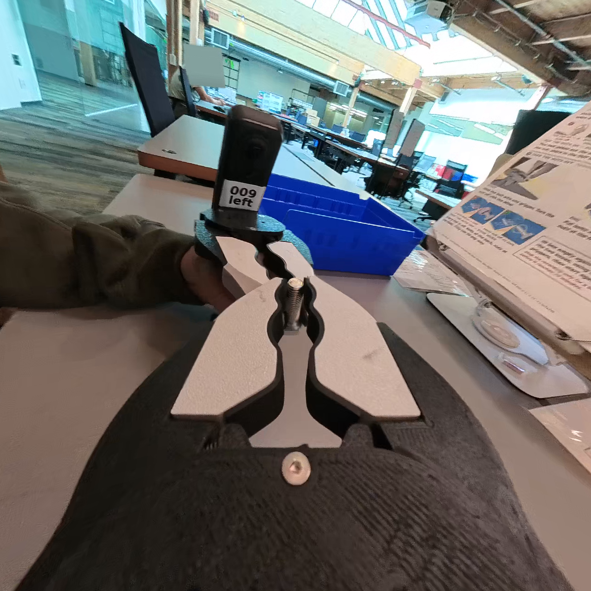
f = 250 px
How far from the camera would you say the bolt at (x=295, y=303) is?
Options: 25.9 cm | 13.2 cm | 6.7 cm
13.2 cm
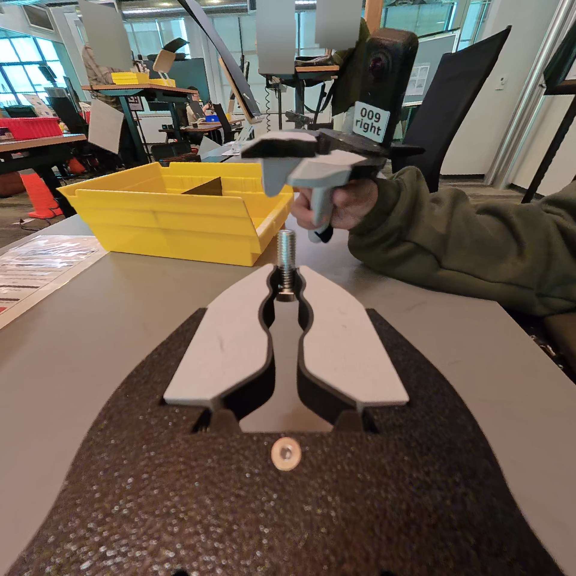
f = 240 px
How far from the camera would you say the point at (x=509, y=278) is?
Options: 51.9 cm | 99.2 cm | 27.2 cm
27.2 cm
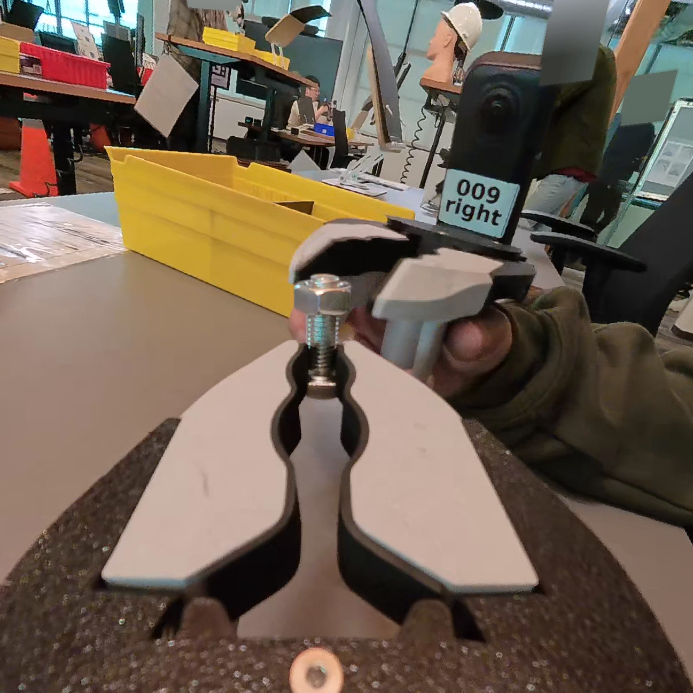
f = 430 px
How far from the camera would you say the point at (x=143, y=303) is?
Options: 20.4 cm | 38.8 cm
38.8 cm
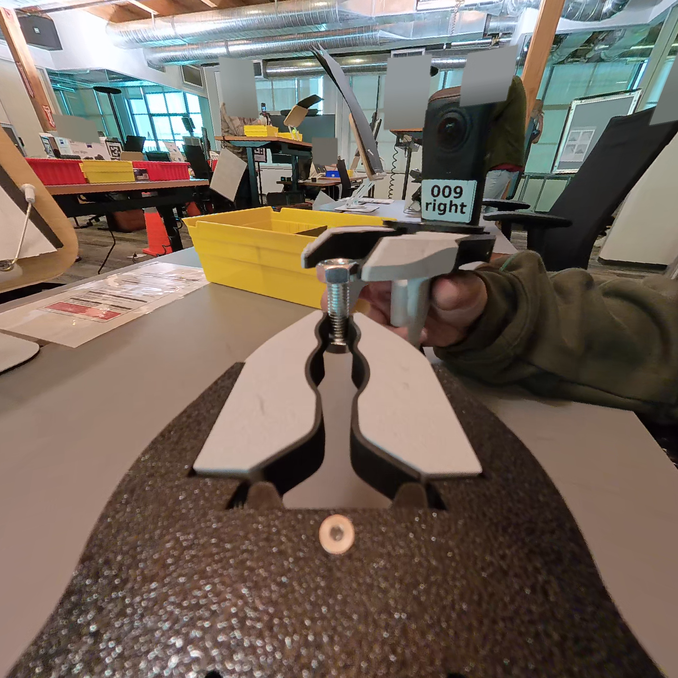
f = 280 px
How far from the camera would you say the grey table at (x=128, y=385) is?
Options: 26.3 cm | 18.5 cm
26.3 cm
